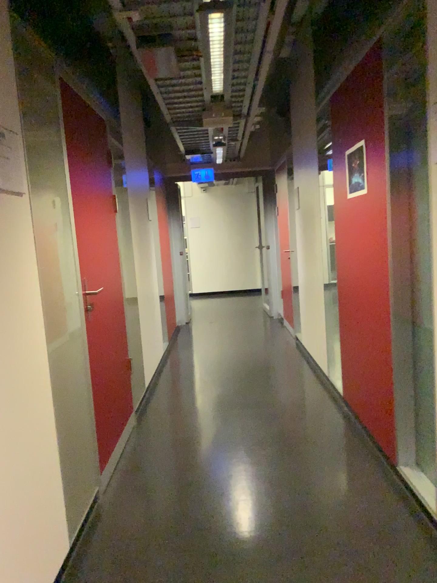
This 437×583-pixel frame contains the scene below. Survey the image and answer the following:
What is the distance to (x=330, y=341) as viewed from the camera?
3910 mm

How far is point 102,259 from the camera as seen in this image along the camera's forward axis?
277 centimetres

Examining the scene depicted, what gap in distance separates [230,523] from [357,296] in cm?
147

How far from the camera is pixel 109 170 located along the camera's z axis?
10.5 ft

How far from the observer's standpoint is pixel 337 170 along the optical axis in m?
3.14

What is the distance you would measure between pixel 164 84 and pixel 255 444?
7.94 ft

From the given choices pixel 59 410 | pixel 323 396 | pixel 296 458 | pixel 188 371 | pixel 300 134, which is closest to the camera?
pixel 59 410

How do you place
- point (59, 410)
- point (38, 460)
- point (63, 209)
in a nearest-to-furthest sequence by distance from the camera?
point (38, 460)
point (59, 410)
point (63, 209)

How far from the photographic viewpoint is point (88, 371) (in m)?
2.38

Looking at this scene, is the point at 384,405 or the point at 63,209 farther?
the point at 384,405

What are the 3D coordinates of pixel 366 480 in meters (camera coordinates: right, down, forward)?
(0.76, 0.99, 2.44)

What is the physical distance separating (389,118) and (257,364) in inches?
118

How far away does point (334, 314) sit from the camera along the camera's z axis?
372cm

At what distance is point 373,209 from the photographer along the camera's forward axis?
8.13 feet

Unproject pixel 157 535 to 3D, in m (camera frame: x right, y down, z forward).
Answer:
(-0.27, 1.10, 2.12)

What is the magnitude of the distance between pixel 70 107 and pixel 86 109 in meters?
0.28

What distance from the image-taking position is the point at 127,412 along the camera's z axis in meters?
3.36

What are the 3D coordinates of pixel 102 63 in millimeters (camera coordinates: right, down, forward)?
(-884, -1700, 3695)

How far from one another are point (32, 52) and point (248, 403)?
271 cm

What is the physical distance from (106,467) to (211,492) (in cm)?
66

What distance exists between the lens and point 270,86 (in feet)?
11.7

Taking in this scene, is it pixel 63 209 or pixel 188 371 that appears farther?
pixel 188 371
